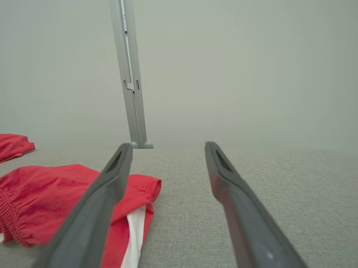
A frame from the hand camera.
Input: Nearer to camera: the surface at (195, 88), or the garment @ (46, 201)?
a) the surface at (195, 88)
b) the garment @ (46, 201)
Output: b
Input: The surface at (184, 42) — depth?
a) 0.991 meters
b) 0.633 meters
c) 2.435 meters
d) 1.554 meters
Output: b
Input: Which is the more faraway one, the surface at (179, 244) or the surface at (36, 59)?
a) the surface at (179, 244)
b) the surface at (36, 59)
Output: b
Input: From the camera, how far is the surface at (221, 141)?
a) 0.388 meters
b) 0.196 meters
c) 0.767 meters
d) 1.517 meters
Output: c
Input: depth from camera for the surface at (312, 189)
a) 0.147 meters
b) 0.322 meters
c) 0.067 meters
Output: b
